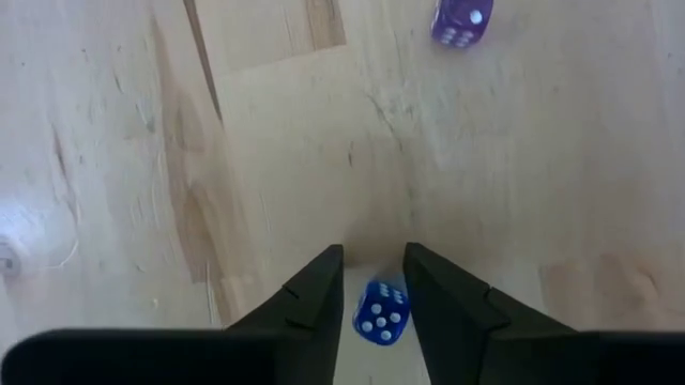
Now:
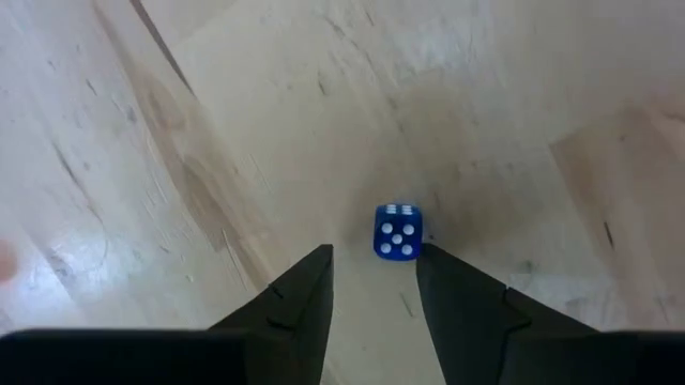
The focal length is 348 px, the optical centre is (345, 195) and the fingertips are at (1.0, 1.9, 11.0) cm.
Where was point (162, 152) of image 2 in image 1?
[169, 169]
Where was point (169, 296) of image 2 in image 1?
[124, 316]
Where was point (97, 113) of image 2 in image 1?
[115, 113]
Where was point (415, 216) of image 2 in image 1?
[405, 305]
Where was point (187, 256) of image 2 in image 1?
[160, 279]
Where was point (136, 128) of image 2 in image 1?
[151, 139]
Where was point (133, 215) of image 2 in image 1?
[115, 222]
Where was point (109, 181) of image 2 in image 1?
[102, 181]
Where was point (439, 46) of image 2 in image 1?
[465, 155]
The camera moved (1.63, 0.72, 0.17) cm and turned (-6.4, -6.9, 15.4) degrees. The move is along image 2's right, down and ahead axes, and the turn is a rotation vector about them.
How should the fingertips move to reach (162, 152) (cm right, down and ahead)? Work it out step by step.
Match in image 1: (169, 169)
Lens distortion: small
Without the rotation = (169, 169) rotated by (6.4, 6.9, -15.4) degrees = (212, 173)
Disparity in x = 212 - 162 = 50 px
Pixels from centre = 212 - 345 = -133 px
Depth = (focal length * move right - pixels from centre * move ahead) / disparity = (348 * 1.63 - (-133) * 0.17) / 50 = (567.24 - (-22.61)) / 50 = 589.85 / 50 = 11.8 cm
Right of the camera = (x - centre x) * depth / focal length = (162 - 345) * 11.8 / 348 = -6.2 cm
Down from the camera = (y - centre y) * depth / focal length = (152 - 195) * 11.8 / 348 = -1.5 cm
Offset = (right, down, depth) - fingertips = (-6.2, -1.5, 11.8) - (1.0, 1.9, 11.0) = (-7.2, -3.4, 0.8) cm
Between the fingers? no
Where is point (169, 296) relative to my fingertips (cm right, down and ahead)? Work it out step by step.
Match in image 1: (124, 316)
Lens distortion: small
Without the rotation = (124, 316) rotated by (6.4, 6.9, -15.4) degrees = (216, 312)
Disparity in x = 216 - 169 = 47 px
Pixels from centre = 216 - 345 = -129 px
Depth = (focal length * move right - pixels from centre * move ahead) / disparity = (348 * 1.63 - (-129) * 0.17) / 47 = (567.24 - (-21.93)) / 47 = 589.17 / 47 = 12.5 cm
Right of the camera = (x - centre x) * depth / focal length = (169 - 345) * 12.5 / 348 = -6.3 cm
Down from the camera = (y - centre y) * depth / focal length = (296 - 195) * 12.5 / 348 = 3.6 cm
Offset = (right, down, depth) - fingertips = (-6.3, 3.6, 12.5) - (1.0, 1.9, 11.0) = (-7.3, 1.7, 1.5) cm
Between the fingers? no
